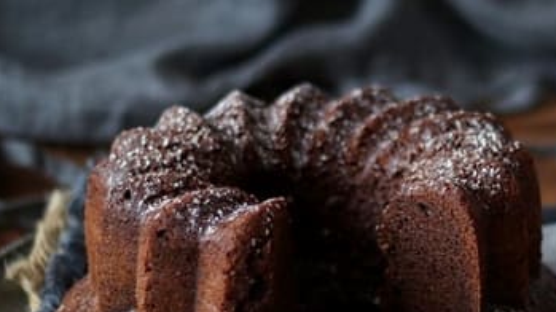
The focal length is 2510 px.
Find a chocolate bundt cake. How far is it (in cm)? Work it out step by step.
Position in the image: (308, 263)
Endpoints: (69, 292), (537, 244)
Span in pixels = sqrt((537 - 69)^2 + (292 - 244)^2) = 470 px
True span: about 19.0 cm
Distance = focal length * true span / span in pixels = 2510 * 19.0 / 470 = 101.5 cm
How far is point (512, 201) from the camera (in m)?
1.011
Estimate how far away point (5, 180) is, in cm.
127.2
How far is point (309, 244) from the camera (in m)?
1.082
